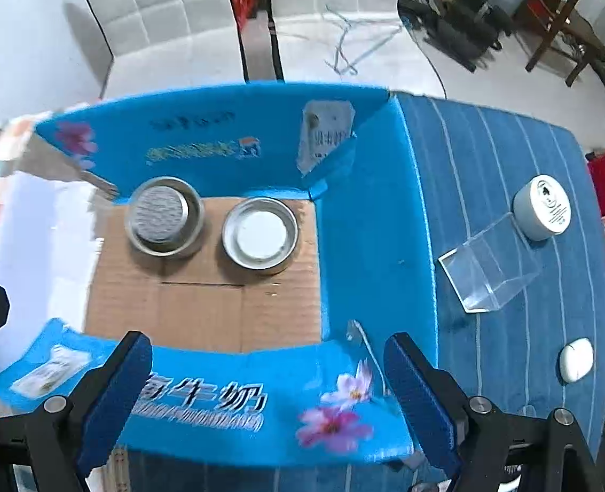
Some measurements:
Could you tell me how far apart pixel (261,125) and the blue striped cloth at (472,161) really are (millimetres)? Just the number.
=> 244
How far from the camera would you say pixel (244,181) is (millimetres)? Just the number.
=> 301
Give the depth of the blue striped cloth at (472,161) relative to the camera. Use millimetres. Just the number.
=> 334
What is the depth value of pixel (322,68) (millimetres)? Just the number.
=> 731
Distance between pixel (322,68) and pixel (240,459) please
Use millimetres. Just the number.
=> 807
Can you tell how far pixel (240,459) is from the camera (millimetres)? Just the number.
=> 155
